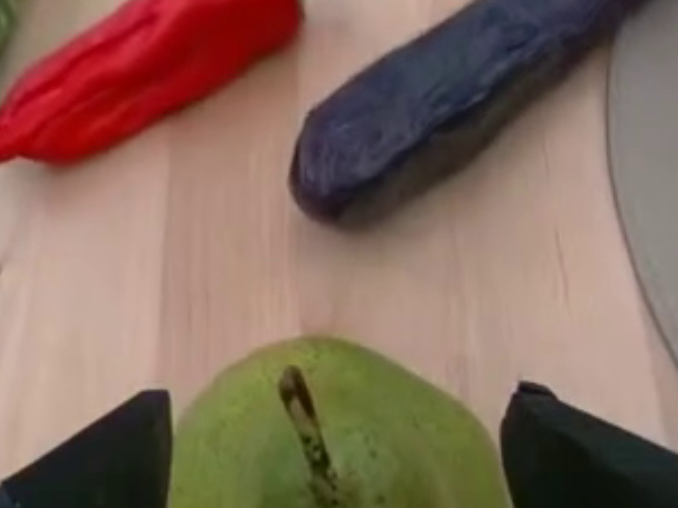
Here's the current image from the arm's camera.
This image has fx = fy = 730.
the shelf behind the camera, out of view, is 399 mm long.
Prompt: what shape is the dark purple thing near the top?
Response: it's long and roughly cylindrical with a rounded end.

Prompt: Is the point at (493, 341) nearer the camera than the point at (321, 379), or is it the reverse?
Response: the point at (321, 379)

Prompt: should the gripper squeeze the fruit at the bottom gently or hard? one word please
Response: gently

Prompt: camera distance: the point at (565, 171) less than the green pear at (330, 491)? Write 1 for yes and 0 for no.
Response: 0

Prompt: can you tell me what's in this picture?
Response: a green pear sits between two dark gripper fingers on a light wooden surface, with a red pepper, a long dark purple object and part of a grey object further back.

Prompt: i need the depth for the point at (656, 213)
[m]
Response: around 0.205 meters

Prompt: What's the camera's distance to the point at (428, 359)? [m]
Response: around 0.205 meters

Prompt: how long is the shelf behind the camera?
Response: it's 399 mm long

